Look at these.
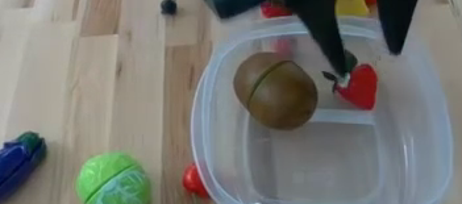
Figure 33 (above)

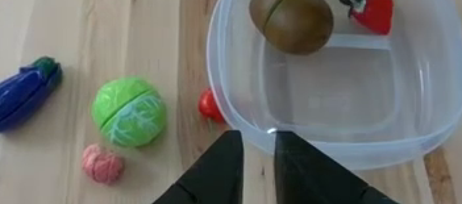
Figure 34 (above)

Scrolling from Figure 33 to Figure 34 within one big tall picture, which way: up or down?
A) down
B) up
A) down

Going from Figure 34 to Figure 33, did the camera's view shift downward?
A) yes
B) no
B) no

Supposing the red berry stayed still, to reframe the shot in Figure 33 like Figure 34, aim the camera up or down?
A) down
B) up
A) down

